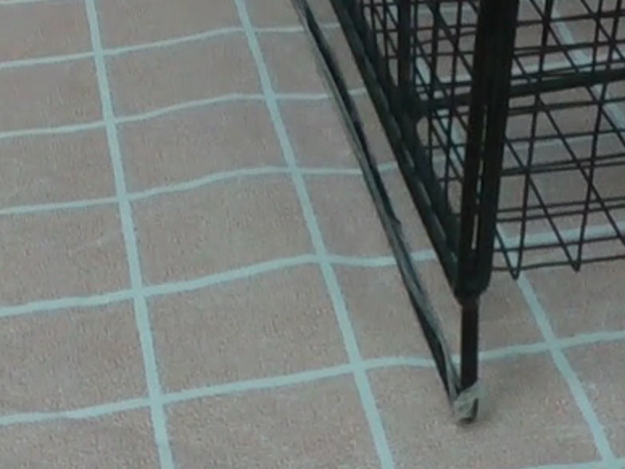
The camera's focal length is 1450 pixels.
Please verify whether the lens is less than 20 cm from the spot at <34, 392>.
nope
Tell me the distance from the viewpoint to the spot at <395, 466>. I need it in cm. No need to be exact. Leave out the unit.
32
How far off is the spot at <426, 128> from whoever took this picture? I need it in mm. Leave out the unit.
362
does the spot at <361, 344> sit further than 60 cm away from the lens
nope
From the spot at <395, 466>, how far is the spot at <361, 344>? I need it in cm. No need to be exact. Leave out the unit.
4
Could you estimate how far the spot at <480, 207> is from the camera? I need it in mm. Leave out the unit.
290
